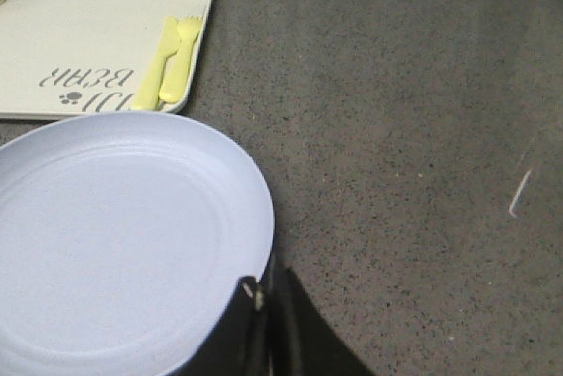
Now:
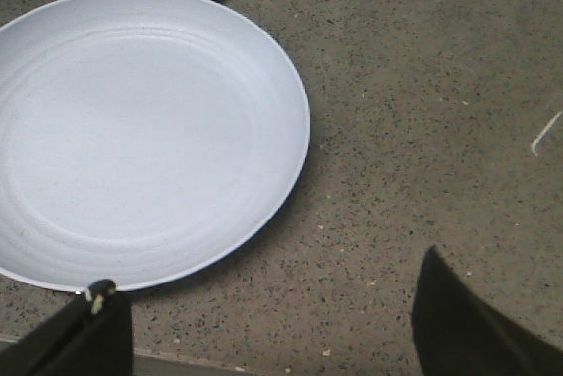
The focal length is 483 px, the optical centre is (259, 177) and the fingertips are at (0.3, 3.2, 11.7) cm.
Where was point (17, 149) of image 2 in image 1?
out of view
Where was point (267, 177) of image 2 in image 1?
[239, 269]
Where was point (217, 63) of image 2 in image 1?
[184, 168]
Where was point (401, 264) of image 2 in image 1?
[383, 338]
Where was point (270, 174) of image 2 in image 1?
[242, 266]
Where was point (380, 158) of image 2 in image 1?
[348, 236]
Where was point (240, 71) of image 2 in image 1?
[206, 173]
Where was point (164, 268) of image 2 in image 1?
[143, 373]
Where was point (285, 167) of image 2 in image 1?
[255, 257]
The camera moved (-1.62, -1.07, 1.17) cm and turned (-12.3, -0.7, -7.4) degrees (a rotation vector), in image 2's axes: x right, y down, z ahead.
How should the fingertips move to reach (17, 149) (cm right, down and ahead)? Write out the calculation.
Same point in image 1: out of view, so can't triangulate
Depth by eye: about 31.0 cm
Right of the camera = (x - centre x) * depth / focal length = (17 - 259) * 31.0 / 483 = -15.5 cm
Down from the camera = (y - centre y) * depth / focal length = (149 - 177) * 31.0 / 483 = -1.8 cm
Offset = (right, down, depth) - fingertips = (-15.5, -1.8, 31.0) - (0.3, 3.2, 11.7) = (-15.8, -5.0, 19.3) cm
Between the fingers? no
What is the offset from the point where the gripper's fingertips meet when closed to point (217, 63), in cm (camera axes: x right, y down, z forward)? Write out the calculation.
Same point in image 1: (184, 168)
Lens distortion: small
Without the rotation = (184, 168) rotated by (12.3, 0.7, 7.4) degrees = (197, 53)
Disparity in x = 197 - 217 = -20 px
Pixels from centre = 197 - 259 = -62 px
Depth = (focal length * move right - pixels from centre * move ahead) / disparity = (483 * (-1.62) - (-62) * 1.17) / (-20) = (-782.46 - (-72.54)) / (-20) = -709.92 / (-20) = 35.5 cm
Right of the camera = (x - centre x) * depth / focal length = (217 - 259) * 35.5 / 483 = -3.1 cm
Down from the camera = (y - centre y) * depth / focal length = (63 - 177) * 35.5 / 483 = -8.4 cm
Offset = (right, down, depth) - fingertips = (-3.1, -8.4, 35.5) - (0.3, 3.2, 11.7) = (-3.4, -11.6, 23.8) cm
Between the fingers? no
